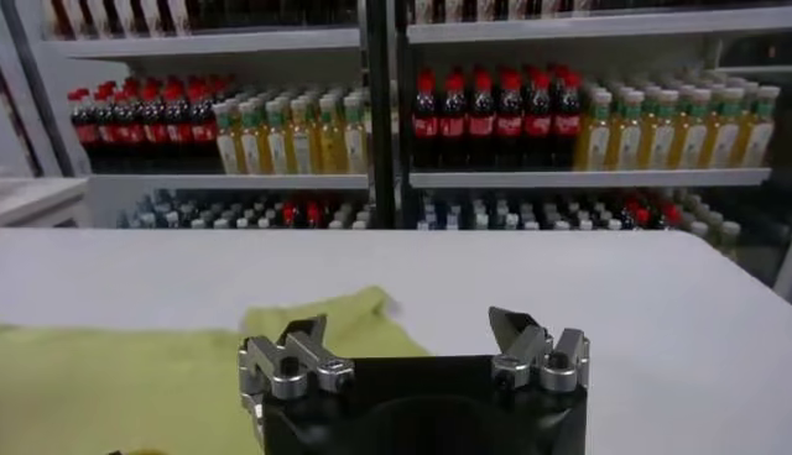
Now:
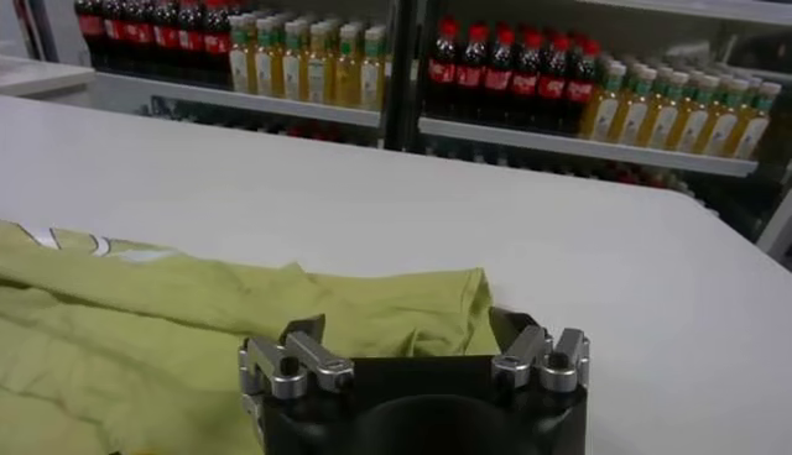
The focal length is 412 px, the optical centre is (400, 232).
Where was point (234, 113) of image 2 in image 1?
[229, 193]
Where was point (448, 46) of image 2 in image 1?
[428, 100]
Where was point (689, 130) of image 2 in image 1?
[690, 146]
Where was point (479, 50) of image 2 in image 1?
[459, 99]
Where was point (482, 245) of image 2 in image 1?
[466, 341]
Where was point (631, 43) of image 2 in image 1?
[614, 61]
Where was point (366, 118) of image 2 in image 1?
[355, 181]
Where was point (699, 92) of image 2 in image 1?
[693, 106]
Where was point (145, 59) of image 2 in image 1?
[140, 157]
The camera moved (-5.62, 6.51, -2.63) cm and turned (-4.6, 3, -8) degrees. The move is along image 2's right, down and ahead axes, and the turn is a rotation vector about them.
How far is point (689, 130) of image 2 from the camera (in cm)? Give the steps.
Same point in image 1: (690, 146)
Lens distortion: small
Without the rotation = (690, 146) rotated by (4.6, -3, 8) degrees = (674, 154)
Shift in y = 154 − 130 = 24 px
Pixels from centre = 154 − 232 = -78 px
Depth = (focal length × move down − pixels from centre × move ahead) ÷ shift = (412 × 6.51 − (-78) × (-2.63)) ÷ 24 = (2682.12 − 205.14) ÷ 24 = 2476.98 ÷ 24 = 103.2 cm
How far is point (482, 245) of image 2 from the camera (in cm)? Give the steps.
Same point in image 1: (466, 341)
Lens distortion: small
Without the rotation = (466, 341) rotated by (4.6, -3, 8) degrees = (430, 312)
Shift in y = 312 − 245 = 67 px
Pixels from centre = 312 − 232 = 80 px
Depth = (focal length × move down − pixels from centre × move ahead) ÷ shift = (412 × 6.51 − 80 × (-2.63)) ÷ 67 = (2682.12 − (-210.4)) ÷ 67 = 2892.52 ÷ 67 = 43.2 cm
